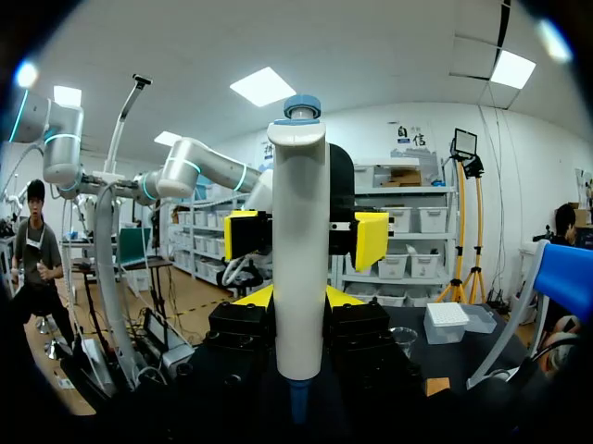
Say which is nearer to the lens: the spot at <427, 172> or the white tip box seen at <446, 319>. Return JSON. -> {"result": "white tip box seen at <446, 319>"}
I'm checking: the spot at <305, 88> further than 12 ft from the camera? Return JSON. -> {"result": false}
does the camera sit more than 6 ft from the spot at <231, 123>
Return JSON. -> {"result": true}
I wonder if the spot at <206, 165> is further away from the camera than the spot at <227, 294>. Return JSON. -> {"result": false}
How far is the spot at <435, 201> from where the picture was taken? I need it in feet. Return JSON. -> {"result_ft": 5.9}
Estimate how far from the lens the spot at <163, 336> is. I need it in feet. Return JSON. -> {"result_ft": 2.5}
